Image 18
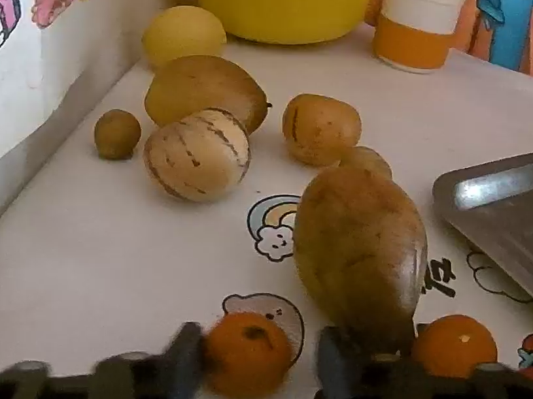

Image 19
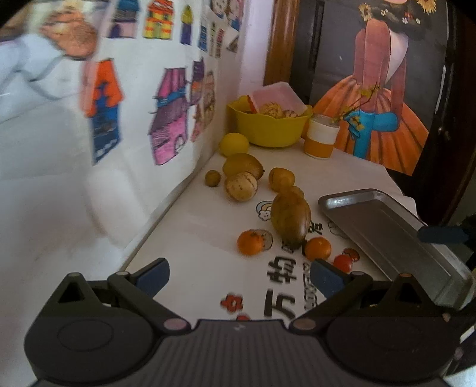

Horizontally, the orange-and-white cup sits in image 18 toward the right.
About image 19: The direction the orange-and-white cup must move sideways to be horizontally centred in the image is left.
